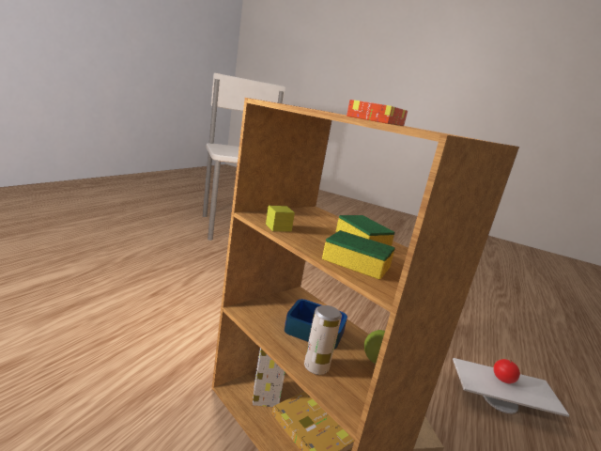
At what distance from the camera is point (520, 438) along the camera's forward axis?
3.319ft

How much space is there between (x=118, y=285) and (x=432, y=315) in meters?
1.207

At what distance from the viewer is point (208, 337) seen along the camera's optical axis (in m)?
1.195

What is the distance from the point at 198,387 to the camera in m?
0.990

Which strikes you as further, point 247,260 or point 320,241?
point 247,260

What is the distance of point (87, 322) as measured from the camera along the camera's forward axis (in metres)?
1.165

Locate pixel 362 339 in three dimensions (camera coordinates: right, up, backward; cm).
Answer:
(14.8, -27.4, -87.9)

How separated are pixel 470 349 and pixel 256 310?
3.048 ft

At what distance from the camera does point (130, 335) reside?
1.140 metres

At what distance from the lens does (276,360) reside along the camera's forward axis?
76.1 cm

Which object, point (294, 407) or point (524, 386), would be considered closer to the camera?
point (294, 407)

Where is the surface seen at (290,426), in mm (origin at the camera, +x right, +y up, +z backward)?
(-24, -483, -880)

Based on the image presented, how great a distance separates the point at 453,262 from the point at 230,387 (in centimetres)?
70.3

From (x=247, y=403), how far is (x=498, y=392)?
2.406 ft

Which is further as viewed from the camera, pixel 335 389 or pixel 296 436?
pixel 296 436

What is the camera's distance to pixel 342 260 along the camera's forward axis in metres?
0.639

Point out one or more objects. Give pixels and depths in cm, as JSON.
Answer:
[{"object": "can", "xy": [322, 339], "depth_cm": 70.7}, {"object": "sponge", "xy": [359, 254], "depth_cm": 62.2}, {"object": "cube", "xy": [280, 218], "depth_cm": 75.0}]

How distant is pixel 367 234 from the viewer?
0.727 m
